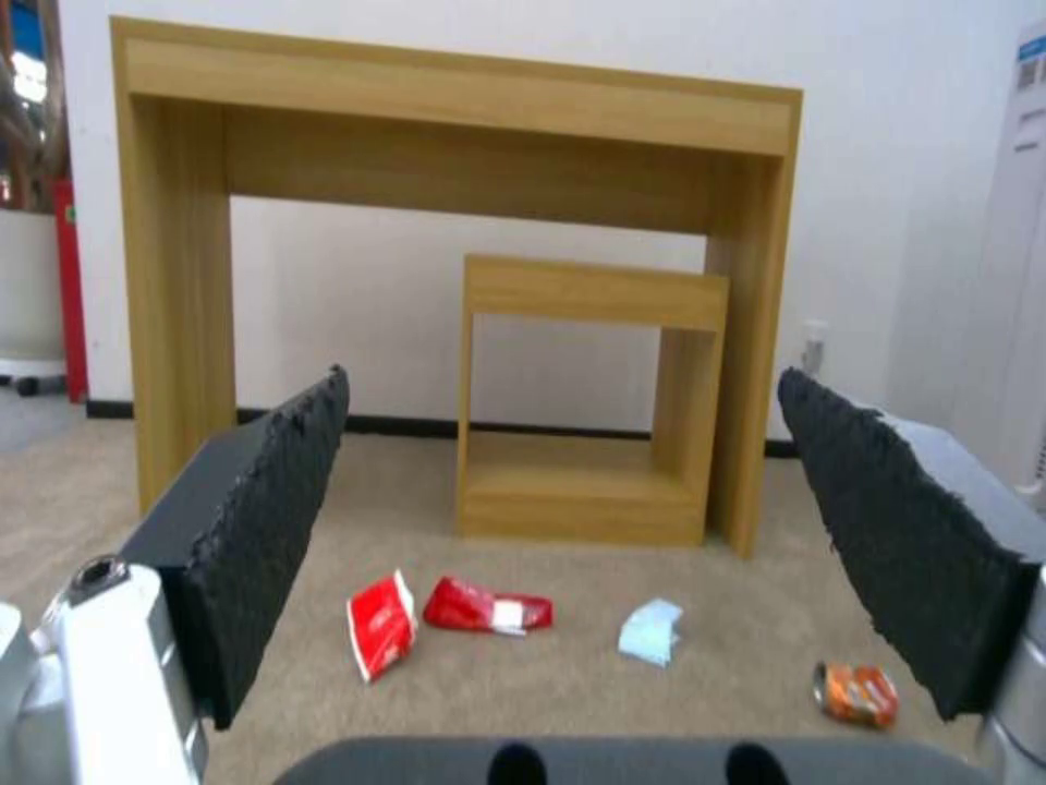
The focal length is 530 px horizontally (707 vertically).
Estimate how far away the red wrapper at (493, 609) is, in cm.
90.5
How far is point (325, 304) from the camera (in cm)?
166.9
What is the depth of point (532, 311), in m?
1.106
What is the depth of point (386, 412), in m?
1.718
